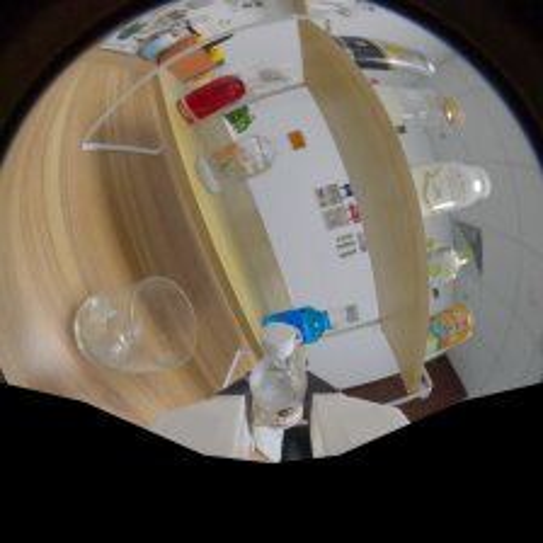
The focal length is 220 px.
- Compute the depth of the spot at (212, 316) in camera coordinates. Use m. Return JSON.
- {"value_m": 0.410}
- what is distance of the spot at (151, 410) to the camera
Use m. Return JSON.
- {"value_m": 0.193}
- Going by depth from the camera, is the spot at (105, 253) the nearer one relative to the spot at (190, 115)? Return JSON.
- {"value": false}
- Measure how far the spot at (410, 243) and the spot at (212, 316) are from each other. Use m. Return JSON.
- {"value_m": 0.369}
- Determine whether the spot at (272, 127) is located at a distance greater than 3.4 metres from the camera. Return JSON.
- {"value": false}
- What's the distance between the spot at (272, 127) and the spot at (190, 115)? Use m. Return JSON.
- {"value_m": 1.935}
- depth from camera for the spot at (202, 226)
Use m. Return JSON.
- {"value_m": 0.164}
